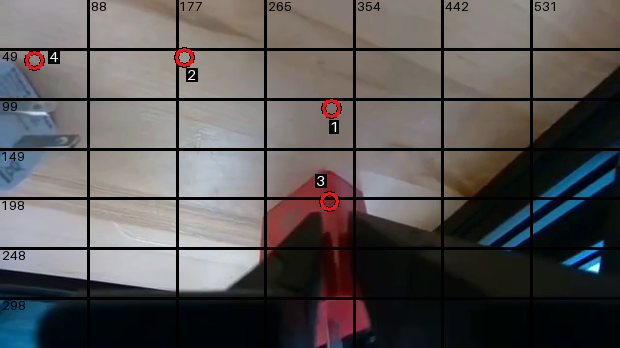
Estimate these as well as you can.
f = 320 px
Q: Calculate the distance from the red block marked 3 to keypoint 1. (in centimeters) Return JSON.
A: {"estimate_cm": 3.4}
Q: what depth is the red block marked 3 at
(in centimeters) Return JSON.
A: {"estimate_cm": 11.7}
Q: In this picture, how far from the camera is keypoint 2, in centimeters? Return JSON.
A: {"estimate_cm": 9.6}
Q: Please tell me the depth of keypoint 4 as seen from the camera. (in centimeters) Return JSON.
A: {"estimate_cm": 9.5}
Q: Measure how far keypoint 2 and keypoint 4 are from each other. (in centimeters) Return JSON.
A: {"estimate_cm": 4.5}
